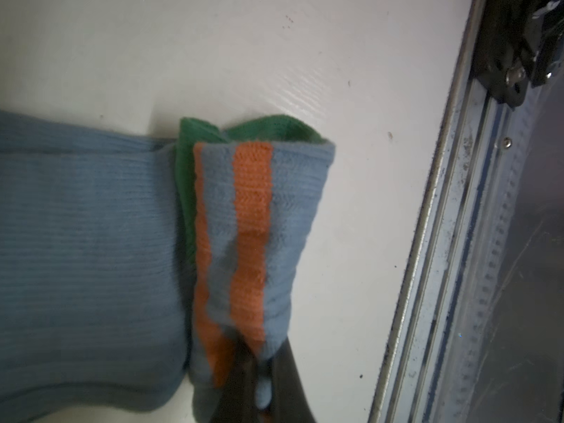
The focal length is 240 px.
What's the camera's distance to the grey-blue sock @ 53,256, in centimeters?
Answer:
About 7.0 centimeters
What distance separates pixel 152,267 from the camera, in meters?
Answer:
About 0.085 meters
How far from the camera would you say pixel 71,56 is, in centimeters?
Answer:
About 7.3 centimeters
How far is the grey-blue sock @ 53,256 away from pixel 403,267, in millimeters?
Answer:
About 194 millimeters
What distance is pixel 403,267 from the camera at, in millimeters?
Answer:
About 178 millimeters
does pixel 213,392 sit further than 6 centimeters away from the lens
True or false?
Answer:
True
